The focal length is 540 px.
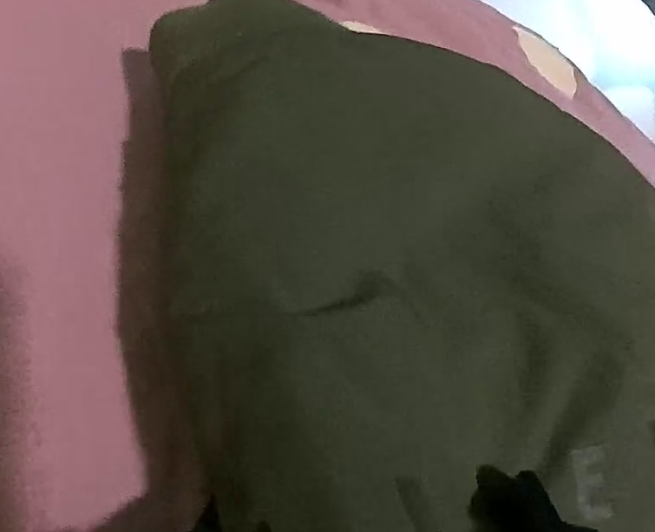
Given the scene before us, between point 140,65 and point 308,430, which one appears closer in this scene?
point 308,430

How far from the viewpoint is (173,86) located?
14.5cm

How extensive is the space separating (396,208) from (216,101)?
0.179ft

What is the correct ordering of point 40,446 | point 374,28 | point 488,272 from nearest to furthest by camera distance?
point 40,446, point 488,272, point 374,28

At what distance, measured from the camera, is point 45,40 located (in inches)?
6.11

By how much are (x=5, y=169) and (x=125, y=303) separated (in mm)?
52

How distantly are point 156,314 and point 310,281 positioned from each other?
0.038 m

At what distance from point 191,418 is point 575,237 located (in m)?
0.130

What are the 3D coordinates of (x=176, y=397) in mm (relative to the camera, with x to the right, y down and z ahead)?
(-34, 28, 112)

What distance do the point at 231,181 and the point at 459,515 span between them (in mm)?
87

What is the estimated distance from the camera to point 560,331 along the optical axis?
0.474 ft

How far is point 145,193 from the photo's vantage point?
14.1cm

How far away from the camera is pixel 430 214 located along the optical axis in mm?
142

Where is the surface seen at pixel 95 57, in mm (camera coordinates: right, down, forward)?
(-80, -74, 163)

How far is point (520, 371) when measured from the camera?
134 mm

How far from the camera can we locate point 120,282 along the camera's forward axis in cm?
12.1

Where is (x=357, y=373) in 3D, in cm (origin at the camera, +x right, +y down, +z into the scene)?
(0.6, 2.1, 10.5)

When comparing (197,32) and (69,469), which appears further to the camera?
(197,32)

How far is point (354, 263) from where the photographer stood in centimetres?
12.1

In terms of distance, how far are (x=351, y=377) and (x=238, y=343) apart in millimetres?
24

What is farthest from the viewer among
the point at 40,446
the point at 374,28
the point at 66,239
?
the point at 374,28

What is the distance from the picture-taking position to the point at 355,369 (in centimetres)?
10.5

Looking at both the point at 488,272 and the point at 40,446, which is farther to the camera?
the point at 488,272
